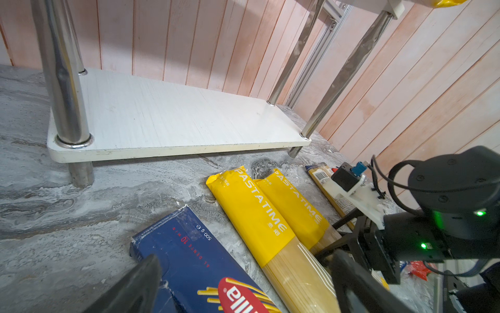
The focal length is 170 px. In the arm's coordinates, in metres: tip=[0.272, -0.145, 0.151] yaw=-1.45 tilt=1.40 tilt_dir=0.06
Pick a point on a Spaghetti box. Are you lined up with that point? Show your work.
Spaghetti box: pixel (194, 260)
Going straight down, the gripper lands: below the image
Offset right in the image ≈ -0.015 m
Offset up in the image ≈ 0.043 m
Image right, in the arm's axes = (cos(yaw), sin(yaw)) = (cos(-1.45), sin(-1.45)) = (0.121, -0.993)
Image up, in the arm's axes = (-sin(yaw), cos(yaw)) = (0.993, 0.121)
Move = offset right × image right + offset up × image up = -0.015 × (0.121, -0.993) + 0.043 × (0.993, 0.121) = (0.041, 0.020) m
Goal = tip + move = (0.272, -0.145) + (0.041, 0.020) = (0.313, -0.125) m
Distance to move = √(0.041² + 0.020²) = 0.046 m
Lined up (within 0.02 m)? 0.046 ≥ 0.02, so no
